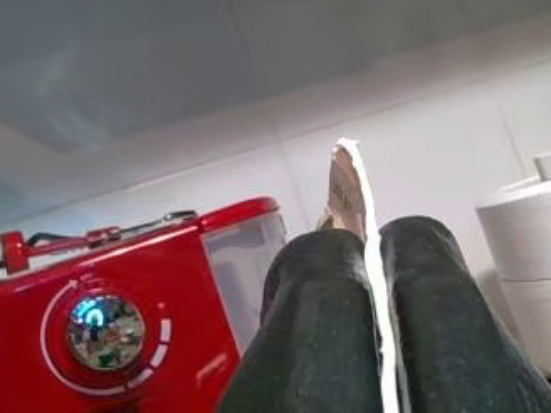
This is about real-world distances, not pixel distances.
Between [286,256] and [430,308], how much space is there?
0.073 ft

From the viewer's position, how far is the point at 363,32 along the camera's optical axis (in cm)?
78.9

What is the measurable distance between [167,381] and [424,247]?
36.4cm

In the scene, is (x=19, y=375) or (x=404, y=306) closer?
(x=404, y=306)

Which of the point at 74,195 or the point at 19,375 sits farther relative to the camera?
the point at 74,195

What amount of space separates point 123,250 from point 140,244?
0.035 ft

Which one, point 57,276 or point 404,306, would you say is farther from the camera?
point 57,276

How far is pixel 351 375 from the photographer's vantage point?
2.46 inches

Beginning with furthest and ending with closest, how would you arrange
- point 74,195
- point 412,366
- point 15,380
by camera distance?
point 74,195, point 15,380, point 412,366

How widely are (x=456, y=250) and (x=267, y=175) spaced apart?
62.7 cm

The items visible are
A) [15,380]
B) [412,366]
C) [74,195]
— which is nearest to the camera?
[412,366]

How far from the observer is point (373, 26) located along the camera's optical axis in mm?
794

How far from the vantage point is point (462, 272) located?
3.10 inches

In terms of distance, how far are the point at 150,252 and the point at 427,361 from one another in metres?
0.374

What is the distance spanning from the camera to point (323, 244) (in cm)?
8.4

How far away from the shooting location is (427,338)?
67 mm

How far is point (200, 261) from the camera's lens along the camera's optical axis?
0.437 meters

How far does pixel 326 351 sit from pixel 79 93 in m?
0.637

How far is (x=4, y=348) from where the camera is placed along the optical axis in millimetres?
396

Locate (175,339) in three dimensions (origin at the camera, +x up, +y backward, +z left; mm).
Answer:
(-82, -426, 61)

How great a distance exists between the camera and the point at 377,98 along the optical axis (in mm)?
777

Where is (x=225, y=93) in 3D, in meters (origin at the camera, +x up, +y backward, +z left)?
(0.118, -0.714, 0.052)

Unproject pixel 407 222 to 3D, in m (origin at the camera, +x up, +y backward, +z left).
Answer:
(-0.002, -0.091, -0.018)
